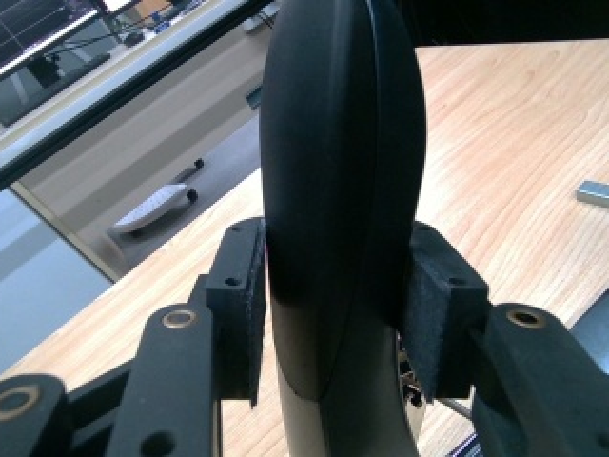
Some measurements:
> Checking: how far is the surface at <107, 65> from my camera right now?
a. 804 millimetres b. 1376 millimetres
b
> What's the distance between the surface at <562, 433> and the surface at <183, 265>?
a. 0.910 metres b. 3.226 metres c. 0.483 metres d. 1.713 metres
c
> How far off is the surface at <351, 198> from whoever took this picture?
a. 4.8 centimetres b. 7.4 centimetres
b
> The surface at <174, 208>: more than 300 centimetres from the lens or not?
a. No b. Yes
a
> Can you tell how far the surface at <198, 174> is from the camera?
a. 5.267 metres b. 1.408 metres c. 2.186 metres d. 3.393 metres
c
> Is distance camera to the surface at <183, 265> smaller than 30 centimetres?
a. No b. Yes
a
